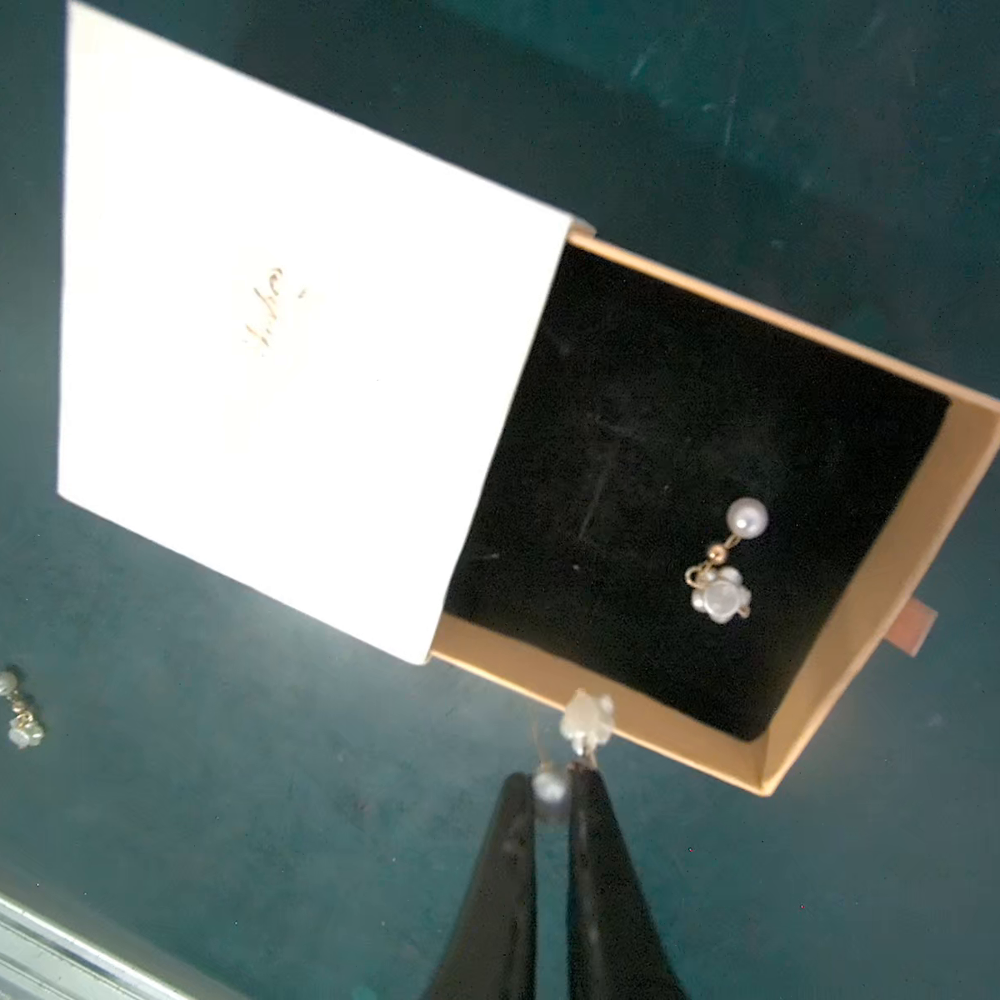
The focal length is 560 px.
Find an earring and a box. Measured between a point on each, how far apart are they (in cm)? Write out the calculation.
Earring: pixel (722, 598), depth ≈ 12.3 cm
Box: pixel (433, 414), depth ≈ 11.2 cm
Gap in the image plane ≈ 7.1 cm
Depth gap = 12.3 - 11.2 = 1.1 cm
Straight-line distance = √(gap in the image plane² + depth gap²) = √(7.1² + 1.1²) = 7.2 cm
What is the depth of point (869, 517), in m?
0.116
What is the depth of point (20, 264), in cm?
15.9
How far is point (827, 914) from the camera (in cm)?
17.2
